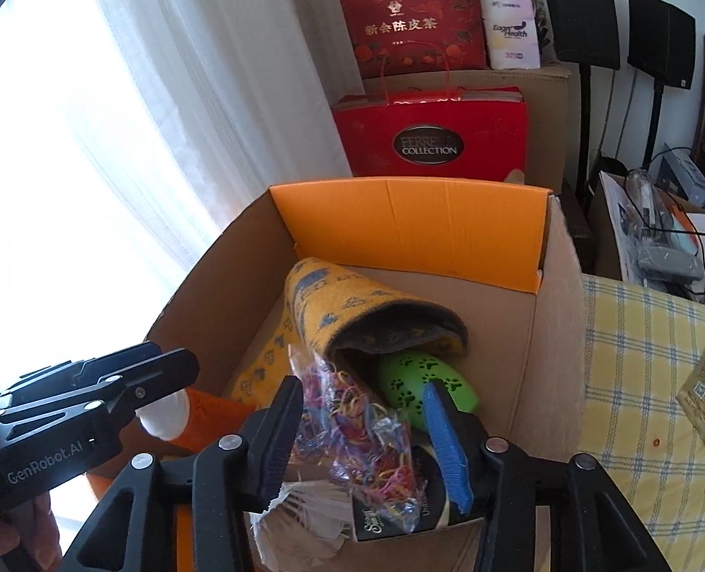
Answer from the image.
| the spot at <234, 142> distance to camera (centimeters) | 31.8 |
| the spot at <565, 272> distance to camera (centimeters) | 13.9 |
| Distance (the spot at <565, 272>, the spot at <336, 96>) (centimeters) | 53.2 |
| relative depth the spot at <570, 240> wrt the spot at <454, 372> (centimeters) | -4.7 |
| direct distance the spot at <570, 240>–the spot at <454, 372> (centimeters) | 10.4 |
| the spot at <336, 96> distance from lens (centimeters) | 51.1 |
